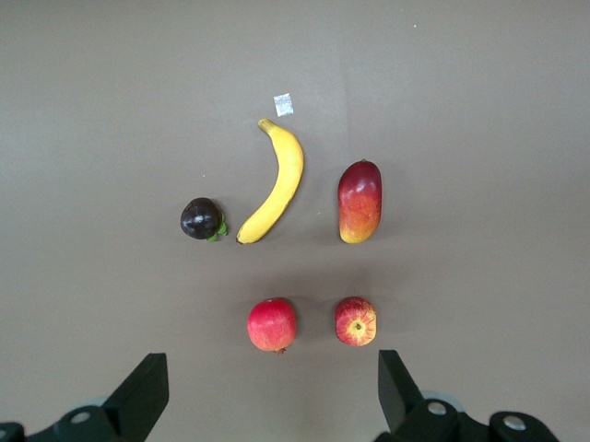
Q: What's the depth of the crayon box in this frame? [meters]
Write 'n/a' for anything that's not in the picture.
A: n/a
Q: camera to the small white scrap distance pls
[meters]
Write 'n/a' for anything that's not in the picture.
A: 0.530 metres
